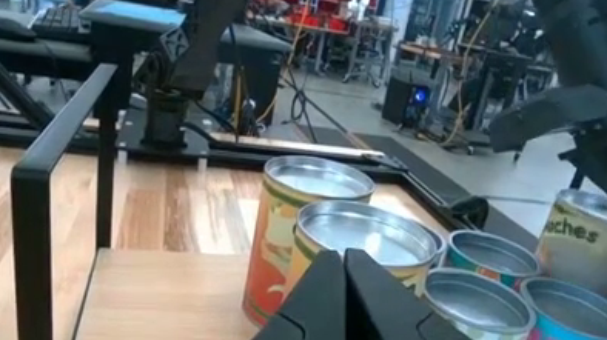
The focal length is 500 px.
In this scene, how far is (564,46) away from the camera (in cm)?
30.9

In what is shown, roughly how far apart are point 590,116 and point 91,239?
1.381ft

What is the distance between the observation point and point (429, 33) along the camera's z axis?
442.2 centimetres

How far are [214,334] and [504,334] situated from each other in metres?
0.165

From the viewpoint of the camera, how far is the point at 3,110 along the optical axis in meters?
0.752

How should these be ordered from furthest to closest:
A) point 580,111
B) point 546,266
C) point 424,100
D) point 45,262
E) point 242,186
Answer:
point 424,100 > point 242,186 > point 546,266 > point 580,111 > point 45,262

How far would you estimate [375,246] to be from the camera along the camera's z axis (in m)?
0.231

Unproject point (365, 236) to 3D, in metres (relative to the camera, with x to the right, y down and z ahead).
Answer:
(0.030, 0.032, 0.242)

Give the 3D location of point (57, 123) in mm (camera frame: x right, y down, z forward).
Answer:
(-97, -18, 196)

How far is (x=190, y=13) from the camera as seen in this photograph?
2.003 ft

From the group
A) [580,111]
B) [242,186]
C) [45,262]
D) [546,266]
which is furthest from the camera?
[242,186]

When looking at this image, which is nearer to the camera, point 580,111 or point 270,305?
point 580,111

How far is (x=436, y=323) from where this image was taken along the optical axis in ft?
0.233

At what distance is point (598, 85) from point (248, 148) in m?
0.550

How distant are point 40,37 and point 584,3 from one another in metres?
1.059

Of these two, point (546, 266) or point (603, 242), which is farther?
point (546, 266)

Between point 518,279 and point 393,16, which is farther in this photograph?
point 393,16

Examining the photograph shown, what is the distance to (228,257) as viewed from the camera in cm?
39.4

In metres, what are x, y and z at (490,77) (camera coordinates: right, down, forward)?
(1.515, -0.746, 4.136)

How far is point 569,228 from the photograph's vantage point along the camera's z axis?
13.74 inches

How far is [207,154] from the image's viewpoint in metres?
0.717

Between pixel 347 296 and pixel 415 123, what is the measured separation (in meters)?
4.343

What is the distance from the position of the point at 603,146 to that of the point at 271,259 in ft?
0.686
